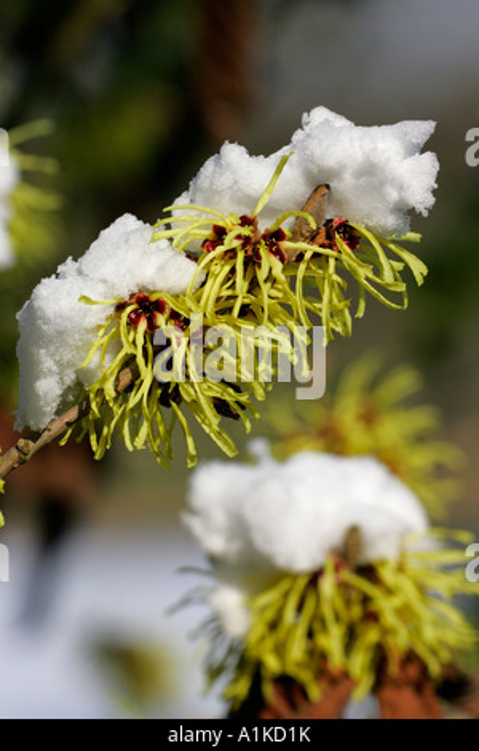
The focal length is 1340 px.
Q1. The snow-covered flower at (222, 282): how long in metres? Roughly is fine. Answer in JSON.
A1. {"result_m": 0.08}

